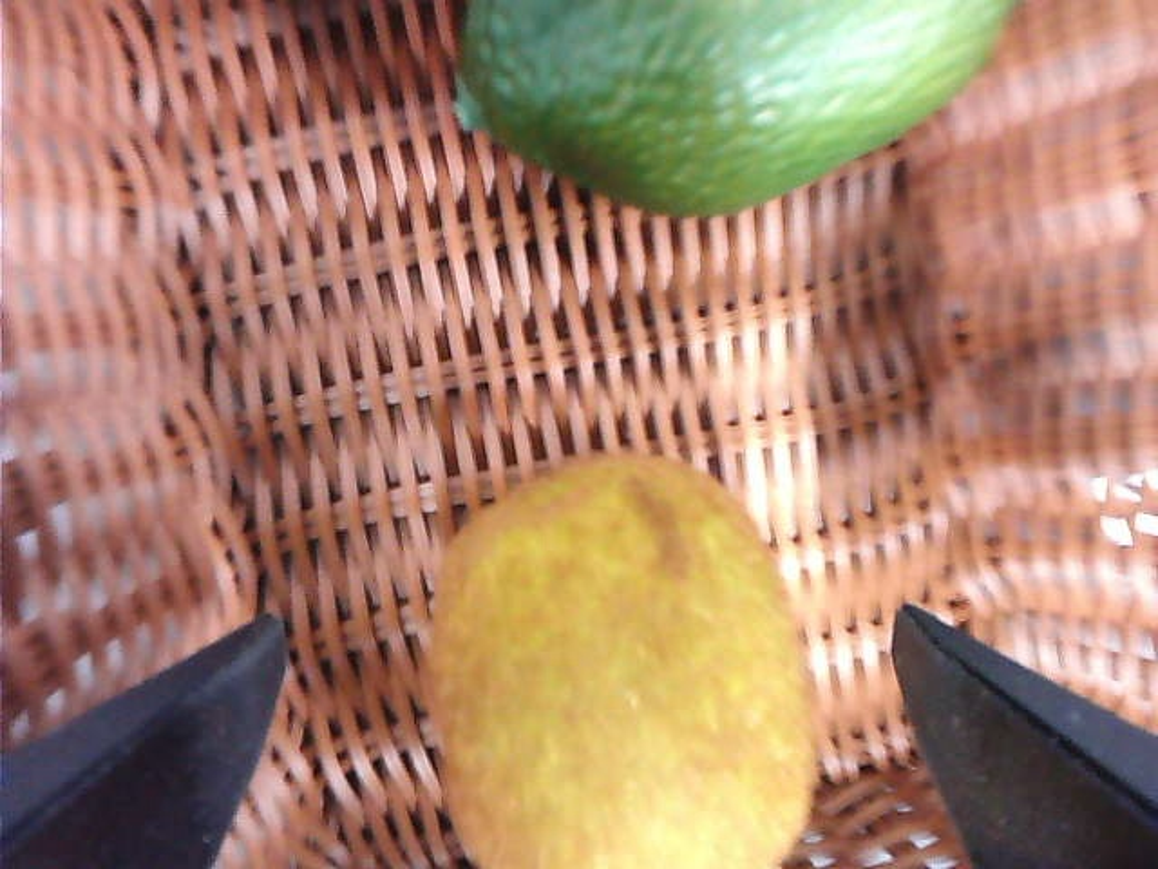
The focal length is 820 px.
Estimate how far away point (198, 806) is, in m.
0.100
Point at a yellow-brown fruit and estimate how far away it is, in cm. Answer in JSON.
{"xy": [625, 672], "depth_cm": 10.6}
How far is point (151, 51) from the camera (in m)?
0.139
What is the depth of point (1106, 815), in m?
0.078
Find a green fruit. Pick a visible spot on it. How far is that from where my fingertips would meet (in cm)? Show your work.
Where the fingertips would meet: pixel (599, 633), depth ≈ 12.3 cm
Green fruit: pixel (724, 93), depth ≈ 10.4 cm
Forward = object depth − fingertip depth = 10.4 − 12.3 = -1.9 cm
Right of the fingertips ≈ 1.6 cm
Down from the fingertips ≈ -7.3 cm
Straight-line distance = √(forward² + right² + down²) = √((-1.9)² + 1.6² + (-7.3)²) = 7.7 cm
